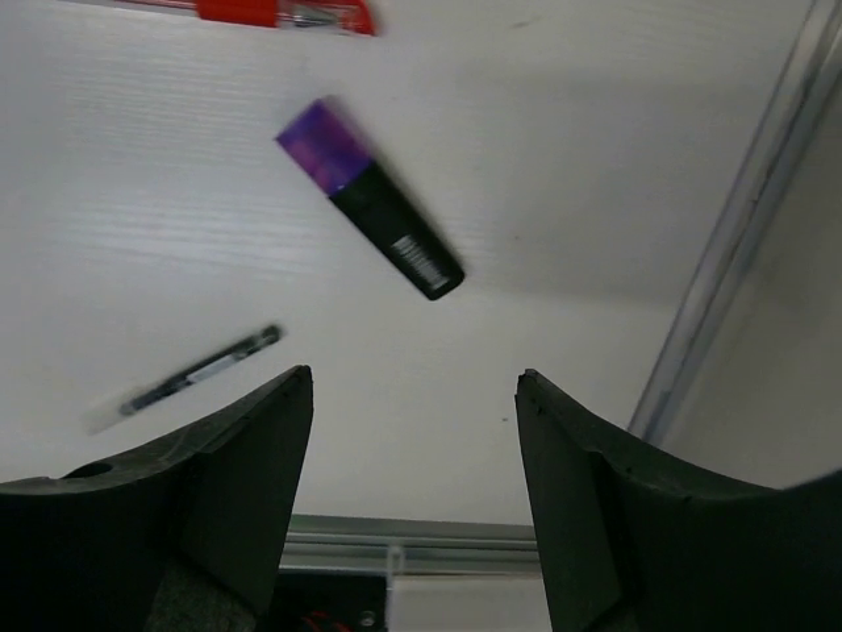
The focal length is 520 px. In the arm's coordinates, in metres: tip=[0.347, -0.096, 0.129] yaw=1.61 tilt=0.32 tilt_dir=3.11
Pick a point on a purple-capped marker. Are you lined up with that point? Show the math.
Purple-capped marker: at (376, 224)
Where the gripper would land: (416, 236)
Error right in the picture ≈ -0.018 m
Error up in the picture ≈ 0.008 m
Picture right, in the arm's axes = (cos(yaw), sin(yaw)) = (cos(1.61), sin(1.61)) = (-0.039, 0.999)
Picture up, in the arm's axes = (-sin(yaw), cos(yaw)) = (-0.999, -0.039)
Move = error right × picture right + error up × picture up = -0.018 × (-0.039, 0.999) + 0.008 × (-0.999, -0.039) = (-0.007, -0.018) m
Target = tip + move = (0.347, -0.096) + (-0.007, -0.018) = (0.340, -0.114) m
Length of the move = √((-0.007)² + (-0.018)²) = 0.019 m
Lined up (within 0.02 m)? 0.019 < 0.02, so yes
